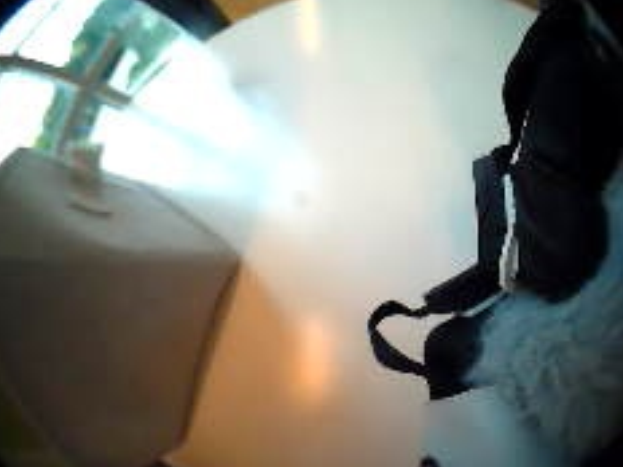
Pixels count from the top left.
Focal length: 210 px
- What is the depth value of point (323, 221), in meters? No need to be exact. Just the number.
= 0.18
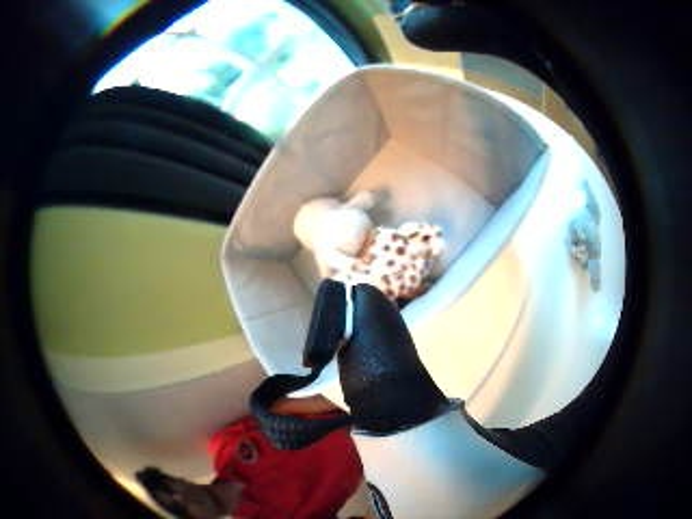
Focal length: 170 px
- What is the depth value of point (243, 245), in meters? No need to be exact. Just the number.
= 0.28
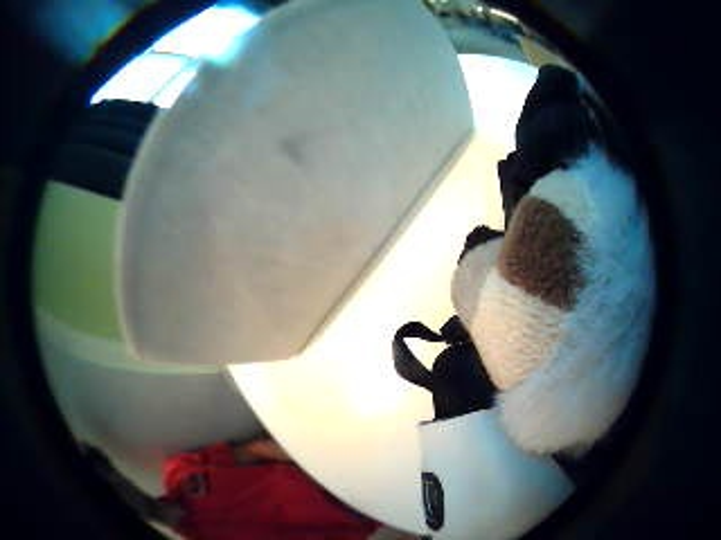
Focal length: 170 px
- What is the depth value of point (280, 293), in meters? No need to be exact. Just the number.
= 0.12
